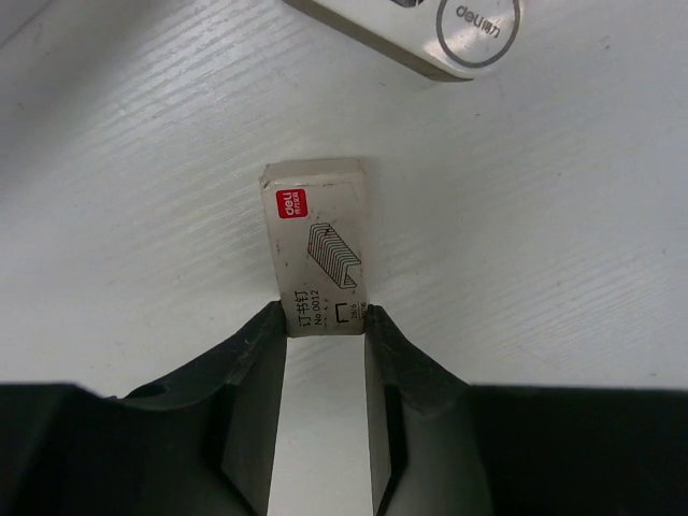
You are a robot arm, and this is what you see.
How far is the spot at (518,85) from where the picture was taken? 13.1 centimeters
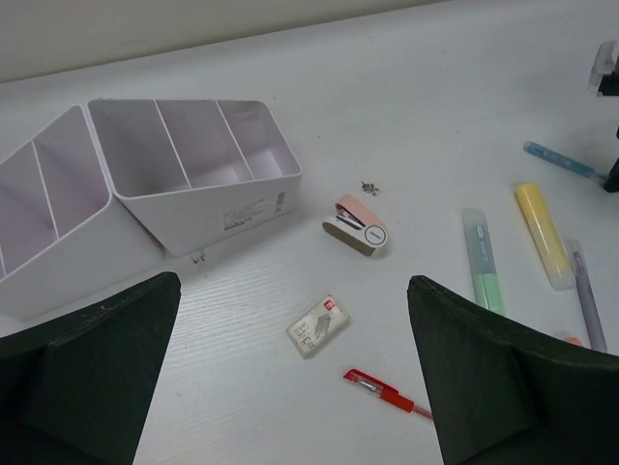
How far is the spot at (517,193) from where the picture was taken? 41.9 centimeters
